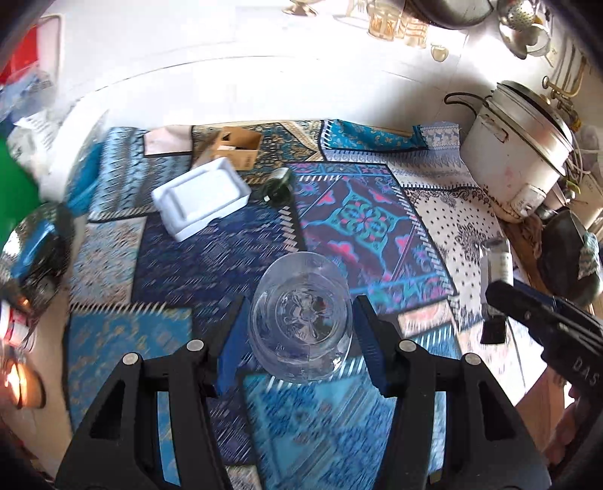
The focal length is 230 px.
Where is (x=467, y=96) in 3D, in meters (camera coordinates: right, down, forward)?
(0.383, -0.340, 0.354)

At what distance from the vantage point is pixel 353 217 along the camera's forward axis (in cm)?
32.2

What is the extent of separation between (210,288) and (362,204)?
0.799 feet

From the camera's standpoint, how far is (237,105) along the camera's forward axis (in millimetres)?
344

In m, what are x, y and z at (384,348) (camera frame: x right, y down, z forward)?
(0.030, 0.038, 0.074)

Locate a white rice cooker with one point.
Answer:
(516,151)

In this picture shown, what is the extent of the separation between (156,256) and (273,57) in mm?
346

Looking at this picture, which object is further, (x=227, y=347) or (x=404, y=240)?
(x=404, y=240)

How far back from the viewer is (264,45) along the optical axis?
26.3cm

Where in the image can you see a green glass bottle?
[277,185]

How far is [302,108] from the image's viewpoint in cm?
37.4

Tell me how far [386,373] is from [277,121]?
40.4 cm

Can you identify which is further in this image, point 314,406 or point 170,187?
point 170,187

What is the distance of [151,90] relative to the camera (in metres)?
0.268

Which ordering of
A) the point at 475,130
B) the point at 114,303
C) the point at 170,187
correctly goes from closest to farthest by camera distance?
the point at 114,303
the point at 170,187
the point at 475,130

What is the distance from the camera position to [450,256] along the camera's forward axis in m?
0.303

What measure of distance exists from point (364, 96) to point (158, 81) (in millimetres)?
372

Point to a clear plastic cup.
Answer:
(302, 332)

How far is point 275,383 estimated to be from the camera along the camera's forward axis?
0.188 m

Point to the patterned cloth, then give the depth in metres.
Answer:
[362,219], 0.322 metres

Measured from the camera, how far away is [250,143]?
0.362 metres

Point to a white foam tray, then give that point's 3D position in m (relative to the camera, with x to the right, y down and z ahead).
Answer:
[202, 196], at (-0.124, -0.057, 0.265)

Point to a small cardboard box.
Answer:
[236, 147]
